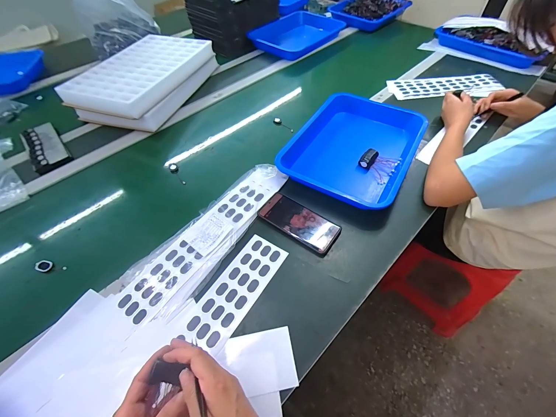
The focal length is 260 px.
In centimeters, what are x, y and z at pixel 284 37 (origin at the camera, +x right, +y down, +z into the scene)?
(2.5, -69.8, 105.1)

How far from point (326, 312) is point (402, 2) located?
139.3cm

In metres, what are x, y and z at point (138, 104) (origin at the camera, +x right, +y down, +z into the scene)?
(-0.351, -0.262, 0.650)

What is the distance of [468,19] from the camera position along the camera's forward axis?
3.103ft

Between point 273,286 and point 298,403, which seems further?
point 298,403

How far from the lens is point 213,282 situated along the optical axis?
0.460 m

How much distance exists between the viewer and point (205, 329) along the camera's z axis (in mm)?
410

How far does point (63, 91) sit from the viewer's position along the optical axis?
0.662 metres

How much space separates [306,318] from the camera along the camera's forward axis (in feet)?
1.370

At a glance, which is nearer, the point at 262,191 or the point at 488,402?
the point at 262,191

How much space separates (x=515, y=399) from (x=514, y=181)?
0.906 meters

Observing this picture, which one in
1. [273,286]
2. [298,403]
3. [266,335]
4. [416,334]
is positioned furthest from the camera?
[416,334]

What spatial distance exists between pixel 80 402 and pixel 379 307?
1036 millimetres

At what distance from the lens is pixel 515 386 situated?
91.3 cm

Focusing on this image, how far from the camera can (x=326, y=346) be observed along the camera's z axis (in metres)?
0.395

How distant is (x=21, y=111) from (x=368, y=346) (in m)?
1.407

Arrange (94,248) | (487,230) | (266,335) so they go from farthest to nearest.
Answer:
(487,230) > (94,248) > (266,335)

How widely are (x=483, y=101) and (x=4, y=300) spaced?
1.181 meters

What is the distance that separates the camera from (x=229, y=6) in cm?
91.3

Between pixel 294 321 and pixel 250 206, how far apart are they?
0.789 ft

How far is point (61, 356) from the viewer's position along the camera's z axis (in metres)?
0.389

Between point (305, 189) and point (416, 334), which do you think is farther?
point (416, 334)

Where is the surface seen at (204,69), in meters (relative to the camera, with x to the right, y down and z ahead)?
(-0.245, -0.461, 0.858)
